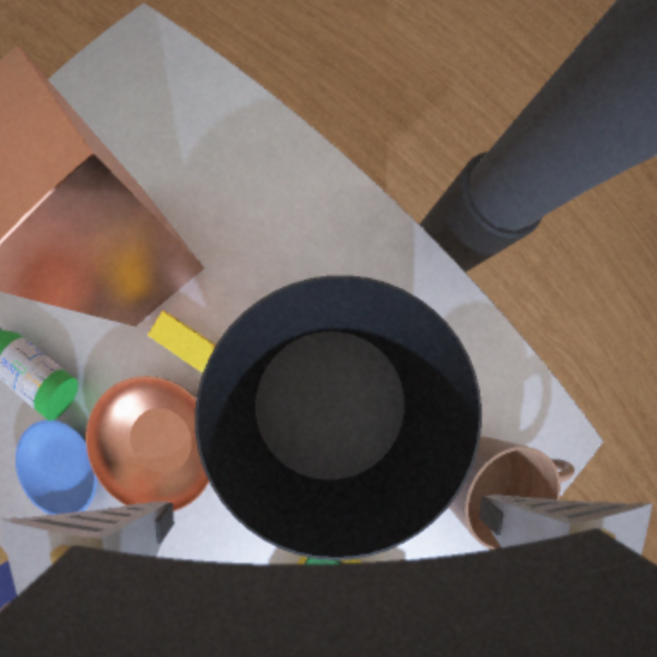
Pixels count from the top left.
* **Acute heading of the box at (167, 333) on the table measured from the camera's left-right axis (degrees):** 32°
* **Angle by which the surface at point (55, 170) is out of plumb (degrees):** 89°
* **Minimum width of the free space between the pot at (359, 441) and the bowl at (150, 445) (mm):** 22 mm
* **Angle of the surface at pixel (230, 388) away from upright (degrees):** 12°
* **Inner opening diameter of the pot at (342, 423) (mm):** 173 mm
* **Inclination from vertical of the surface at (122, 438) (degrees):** 65°
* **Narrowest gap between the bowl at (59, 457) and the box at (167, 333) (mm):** 112 mm
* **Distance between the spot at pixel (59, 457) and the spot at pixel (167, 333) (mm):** 168 mm
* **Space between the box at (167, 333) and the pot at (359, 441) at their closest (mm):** 35 mm
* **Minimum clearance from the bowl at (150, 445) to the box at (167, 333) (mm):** 18 mm
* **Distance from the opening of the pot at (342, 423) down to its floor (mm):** 109 mm
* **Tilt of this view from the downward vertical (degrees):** 6°
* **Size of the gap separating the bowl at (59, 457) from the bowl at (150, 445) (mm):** 5 mm
